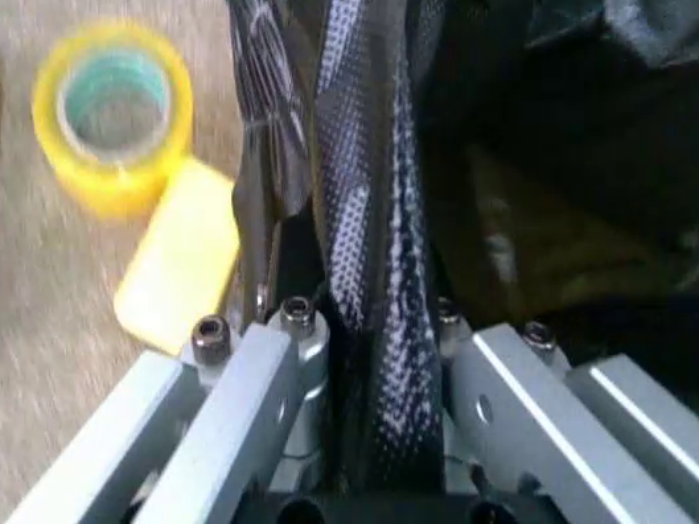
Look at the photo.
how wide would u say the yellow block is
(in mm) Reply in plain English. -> The span of the yellow block from edge to edge is 71 mm.
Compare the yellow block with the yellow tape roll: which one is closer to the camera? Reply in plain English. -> In this photo, of the yellow block and the yellow tape roll, the one closer to the camera is the yellow block.
